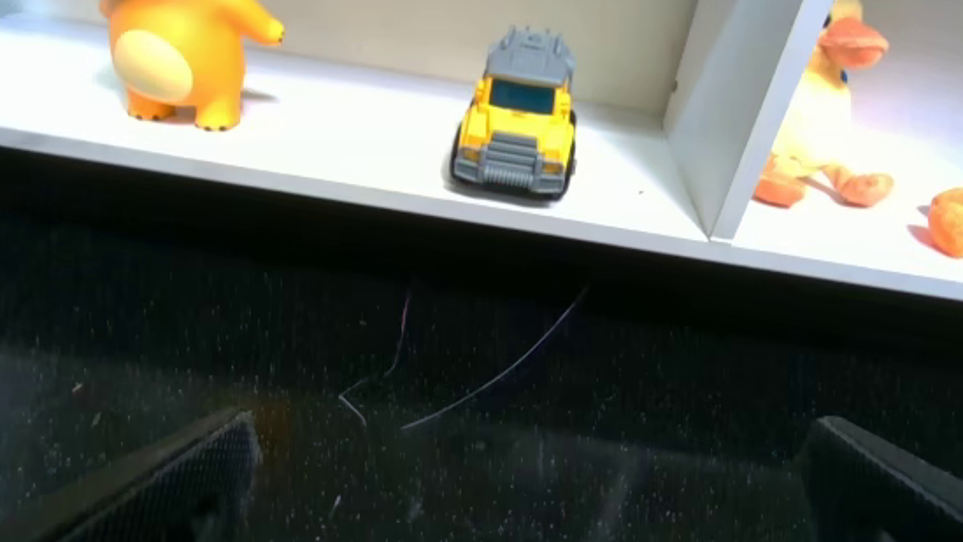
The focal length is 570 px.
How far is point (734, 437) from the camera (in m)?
0.31
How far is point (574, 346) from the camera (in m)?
0.35
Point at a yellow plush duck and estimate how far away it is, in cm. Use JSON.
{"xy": [821, 111], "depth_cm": 33.2}
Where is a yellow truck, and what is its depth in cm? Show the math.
Pixel: (516, 111)
Endpoints: (472, 100), (574, 121)
Span in pixels = √((574 − 472)² + (121 − 100)²) = 104 px
Actual span ≈ 5.1 cm
Depth = focal length × actual span / span in pixels = 570 × 5.1 / 104 = 28.0 cm
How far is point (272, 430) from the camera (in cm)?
27.5
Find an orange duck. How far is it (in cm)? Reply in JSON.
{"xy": [183, 41], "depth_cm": 28.4}
